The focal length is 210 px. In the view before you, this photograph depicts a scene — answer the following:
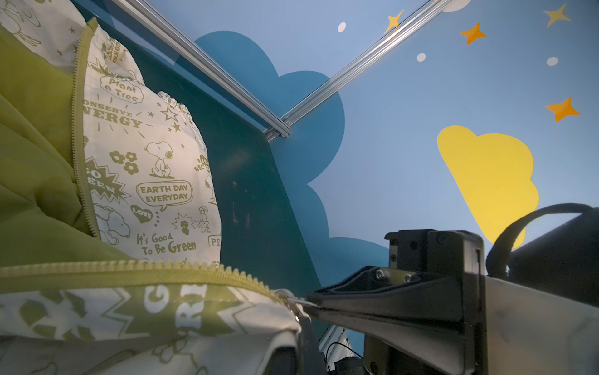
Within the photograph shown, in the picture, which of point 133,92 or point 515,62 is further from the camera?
point 515,62

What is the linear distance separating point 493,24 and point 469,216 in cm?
50.3

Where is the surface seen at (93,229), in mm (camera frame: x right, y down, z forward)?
(-210, 20, 219)

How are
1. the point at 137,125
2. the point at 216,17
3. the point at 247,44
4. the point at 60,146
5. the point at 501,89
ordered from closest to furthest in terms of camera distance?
the point at 60,146 → the point at 137,125 → the point at 216,17 → the point at 247,44 → the point at 501,89

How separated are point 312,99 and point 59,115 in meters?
0.701

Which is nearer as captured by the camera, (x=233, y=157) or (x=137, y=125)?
(x=137, y=125)

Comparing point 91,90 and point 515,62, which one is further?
point 515,62

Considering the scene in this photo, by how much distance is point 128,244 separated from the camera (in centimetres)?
25.3

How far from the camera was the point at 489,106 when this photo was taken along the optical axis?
0.589 meters

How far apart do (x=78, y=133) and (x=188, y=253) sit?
0.609 ft

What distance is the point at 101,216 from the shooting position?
0.768 ft

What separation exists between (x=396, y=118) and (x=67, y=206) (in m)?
0.786

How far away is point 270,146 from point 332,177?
27.4 cm

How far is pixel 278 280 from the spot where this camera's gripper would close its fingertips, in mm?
445

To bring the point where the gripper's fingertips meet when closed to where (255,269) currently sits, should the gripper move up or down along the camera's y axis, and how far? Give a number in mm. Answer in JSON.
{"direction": "down", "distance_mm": 77}

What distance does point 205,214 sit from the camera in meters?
0.361

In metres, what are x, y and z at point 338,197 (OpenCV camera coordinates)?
(0.160, -0.033, 0.764)

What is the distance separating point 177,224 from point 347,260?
581 millimetres

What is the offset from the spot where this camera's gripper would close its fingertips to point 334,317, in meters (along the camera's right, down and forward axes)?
(0.021, 0.000, 0.010)

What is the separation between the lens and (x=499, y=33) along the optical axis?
1.912ft

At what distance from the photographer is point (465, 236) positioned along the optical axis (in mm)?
115

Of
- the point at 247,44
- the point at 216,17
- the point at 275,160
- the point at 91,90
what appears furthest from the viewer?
the point at 275,160

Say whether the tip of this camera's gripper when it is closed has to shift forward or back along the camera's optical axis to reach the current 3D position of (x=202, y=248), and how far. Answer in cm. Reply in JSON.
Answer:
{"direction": "forward", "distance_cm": 24.0}

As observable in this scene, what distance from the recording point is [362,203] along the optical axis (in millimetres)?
728

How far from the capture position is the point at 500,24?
1.912 feet

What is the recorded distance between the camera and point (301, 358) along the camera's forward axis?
69 mm

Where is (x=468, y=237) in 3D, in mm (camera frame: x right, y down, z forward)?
(95, 15, 115)
